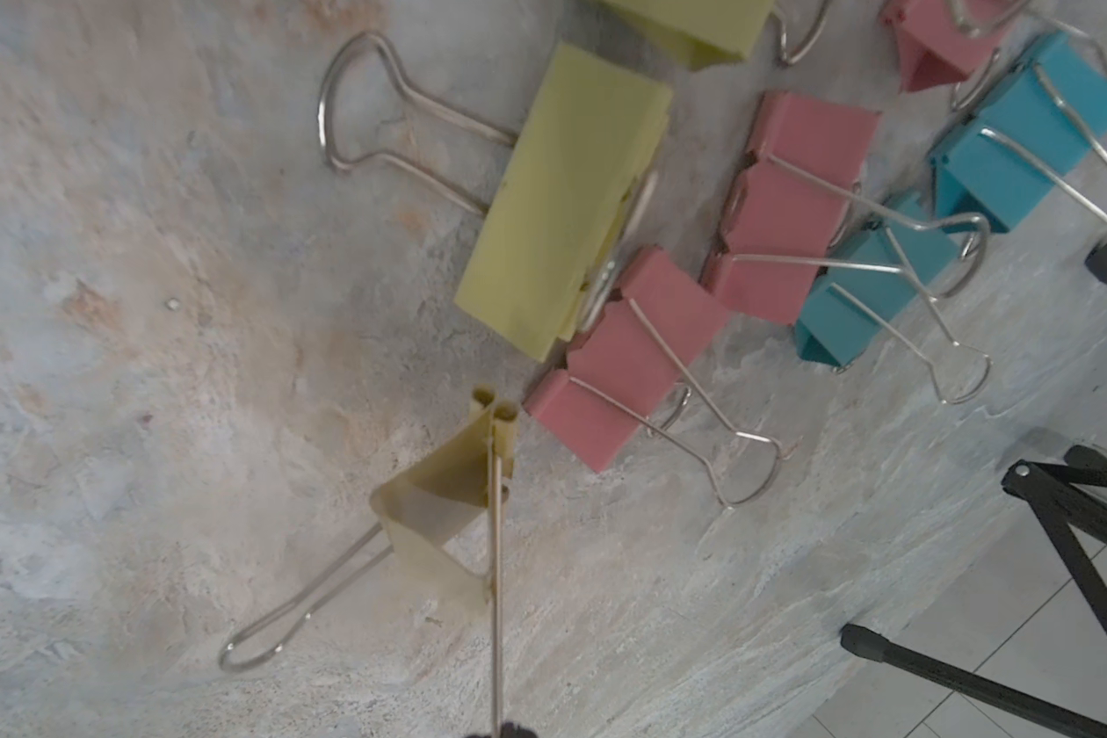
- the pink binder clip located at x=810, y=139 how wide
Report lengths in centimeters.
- Around 2.9 cm.
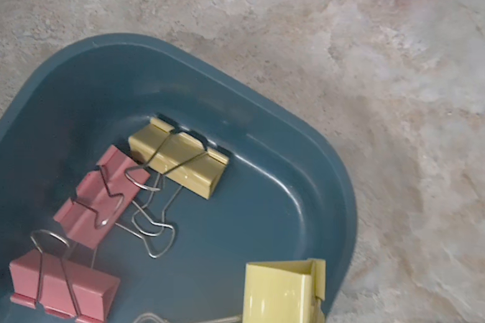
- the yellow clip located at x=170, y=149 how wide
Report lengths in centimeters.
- Around 2.6 cm.
